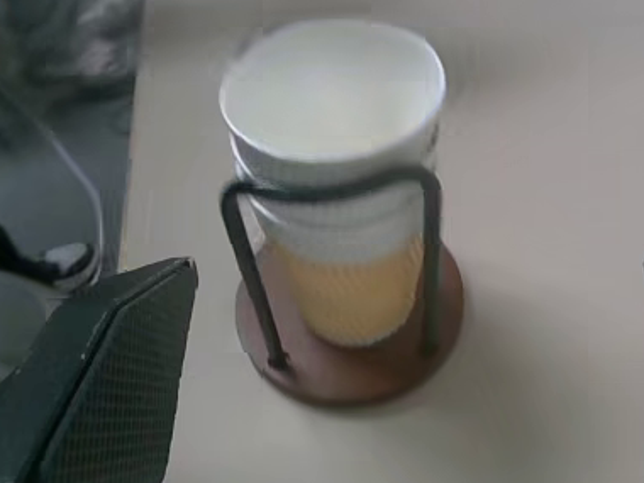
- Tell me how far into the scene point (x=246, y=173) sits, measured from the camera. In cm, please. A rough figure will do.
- Roughly 22 cm.
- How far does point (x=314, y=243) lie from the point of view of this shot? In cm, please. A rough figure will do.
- 23 cm from the camera.
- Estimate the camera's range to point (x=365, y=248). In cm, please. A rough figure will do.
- I'd estimate 24 cm.
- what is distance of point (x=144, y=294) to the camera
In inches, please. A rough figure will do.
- Roughly 3 in from the viewpoint.
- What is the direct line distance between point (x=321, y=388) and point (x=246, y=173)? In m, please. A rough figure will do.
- About 0.11 m apart.
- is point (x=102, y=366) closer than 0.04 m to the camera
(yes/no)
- No
